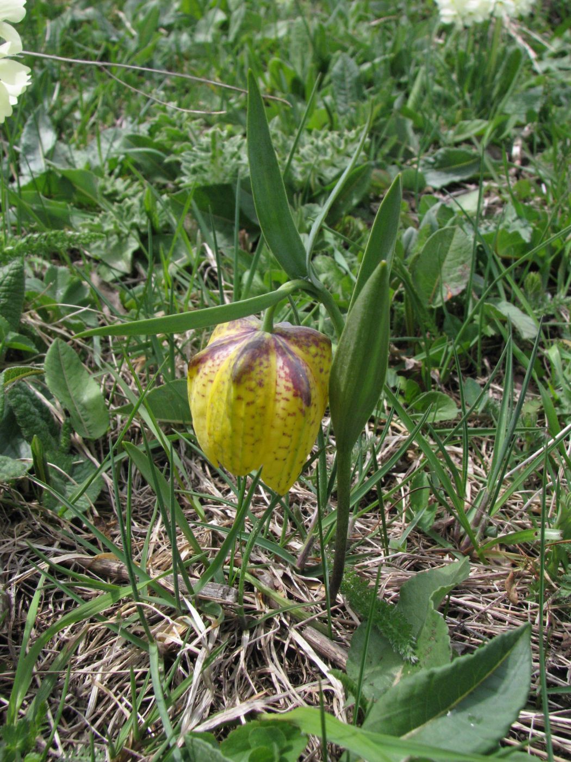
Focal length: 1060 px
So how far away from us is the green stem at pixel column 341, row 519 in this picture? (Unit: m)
0.268 meters from the camera.
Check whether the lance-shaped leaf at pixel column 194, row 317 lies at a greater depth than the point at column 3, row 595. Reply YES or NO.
NO
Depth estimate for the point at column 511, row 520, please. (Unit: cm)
Close to 32.2 centimeters.
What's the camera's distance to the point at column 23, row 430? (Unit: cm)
It's 33.3 centimeters away.
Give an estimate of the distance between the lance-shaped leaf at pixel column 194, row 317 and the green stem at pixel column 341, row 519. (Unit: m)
Estimated: 0.073 meters.
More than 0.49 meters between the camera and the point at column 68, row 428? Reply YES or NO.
NO
